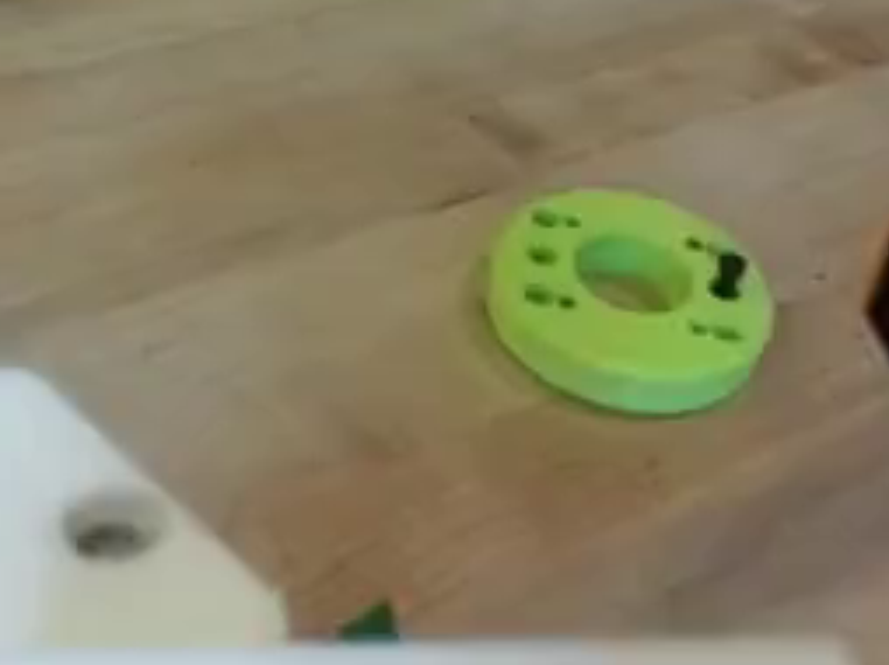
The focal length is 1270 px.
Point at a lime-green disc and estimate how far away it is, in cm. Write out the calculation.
Location: (631, 309)
Edges: (490, 256), (762, 347)
Span in pixels = √((762 − 490)² + (347 − 256)²) = 287 px
Real span ≈ 8.7 cm
Distance from the camera = focal length × real span ÷ span in pixels = 1270 × 8.7 ÷ 287 = 38.5 cm
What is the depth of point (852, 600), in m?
0.343
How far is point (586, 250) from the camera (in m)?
0.423
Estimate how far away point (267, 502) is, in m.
0.355
